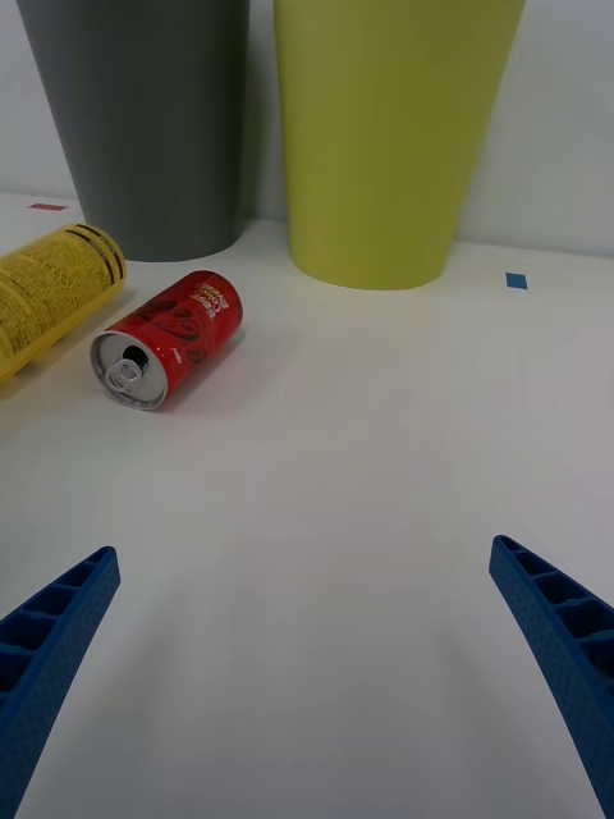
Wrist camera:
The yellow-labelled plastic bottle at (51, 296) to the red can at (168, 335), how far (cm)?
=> 10.1 cm
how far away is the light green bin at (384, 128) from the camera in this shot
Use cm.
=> 37.0 cm
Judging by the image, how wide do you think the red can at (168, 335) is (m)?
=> 0.051 m
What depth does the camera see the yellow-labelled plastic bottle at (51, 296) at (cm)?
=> 32.9 cm
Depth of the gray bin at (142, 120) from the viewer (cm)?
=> 40.9 cm
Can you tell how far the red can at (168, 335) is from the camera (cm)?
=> 29.1 cm
